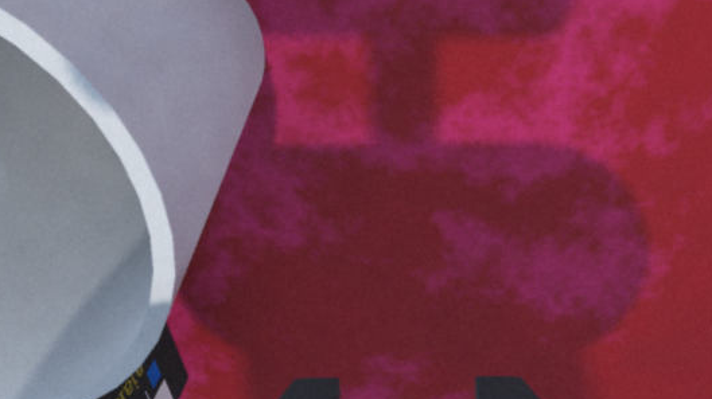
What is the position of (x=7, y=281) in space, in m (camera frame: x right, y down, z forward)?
(-0.069, 0.016, 0.126)

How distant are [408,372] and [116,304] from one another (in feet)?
0.438

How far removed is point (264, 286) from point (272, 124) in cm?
6.0

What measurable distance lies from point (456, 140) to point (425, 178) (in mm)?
15

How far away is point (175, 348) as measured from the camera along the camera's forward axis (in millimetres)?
229

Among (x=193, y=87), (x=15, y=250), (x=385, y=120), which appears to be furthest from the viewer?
(x=385, y=120)

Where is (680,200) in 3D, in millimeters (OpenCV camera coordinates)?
(99, 0, 185)

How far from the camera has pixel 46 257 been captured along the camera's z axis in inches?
5.26

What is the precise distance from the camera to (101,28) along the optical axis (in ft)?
0.288

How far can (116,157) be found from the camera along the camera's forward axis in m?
0.167

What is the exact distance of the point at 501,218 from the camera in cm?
19.4

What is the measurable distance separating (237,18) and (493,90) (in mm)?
73

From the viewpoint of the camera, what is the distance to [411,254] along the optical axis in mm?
203

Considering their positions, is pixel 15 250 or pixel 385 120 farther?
pixel 385 120

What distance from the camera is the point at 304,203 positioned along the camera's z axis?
0.650ft

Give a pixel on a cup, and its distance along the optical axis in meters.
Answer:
(61, 178), 0.153 meters

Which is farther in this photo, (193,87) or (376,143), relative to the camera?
(376,143)

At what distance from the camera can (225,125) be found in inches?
4.77
